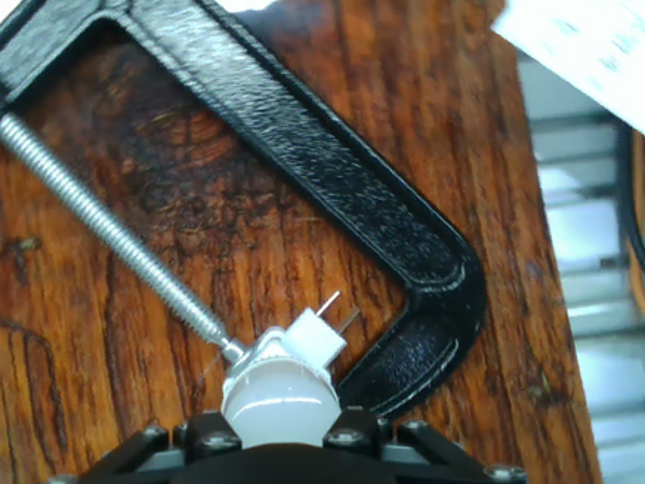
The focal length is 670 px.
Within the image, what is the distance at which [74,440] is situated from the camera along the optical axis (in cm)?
36.2

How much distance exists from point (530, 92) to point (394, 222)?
10.4 centimetres

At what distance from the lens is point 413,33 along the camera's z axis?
1.199ft

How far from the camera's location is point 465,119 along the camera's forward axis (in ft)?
1.205

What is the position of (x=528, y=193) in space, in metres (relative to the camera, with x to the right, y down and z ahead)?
(0.112, -0.027, 0.369)

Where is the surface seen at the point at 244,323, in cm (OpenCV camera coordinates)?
(-4.3, 4.5, 36.5)

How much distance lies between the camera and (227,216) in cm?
36.4

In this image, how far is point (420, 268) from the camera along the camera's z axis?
35.7cm

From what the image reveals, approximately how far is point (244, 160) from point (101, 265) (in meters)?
0.097

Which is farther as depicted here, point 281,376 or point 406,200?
point 406,200

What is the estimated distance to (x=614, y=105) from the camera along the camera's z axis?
28.7cm

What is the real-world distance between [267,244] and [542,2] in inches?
7.03

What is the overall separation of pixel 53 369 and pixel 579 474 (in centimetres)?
29.1

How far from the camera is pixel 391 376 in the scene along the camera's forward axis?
1.156ft

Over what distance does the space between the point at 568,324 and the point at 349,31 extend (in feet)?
0.652

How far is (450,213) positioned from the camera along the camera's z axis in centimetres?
36.8

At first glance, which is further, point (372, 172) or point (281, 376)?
point (372, 172)

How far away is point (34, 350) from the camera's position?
361 millimetres

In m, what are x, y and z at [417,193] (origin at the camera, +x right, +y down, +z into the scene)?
(0.050, -0.026, 0.356)

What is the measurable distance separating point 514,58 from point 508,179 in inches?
2.59

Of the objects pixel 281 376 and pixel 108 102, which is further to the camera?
pixel 108 102
